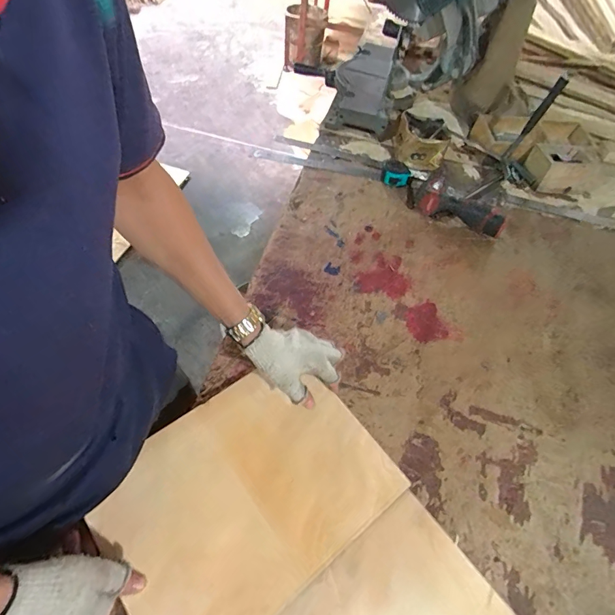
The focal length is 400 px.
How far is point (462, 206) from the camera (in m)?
0.835
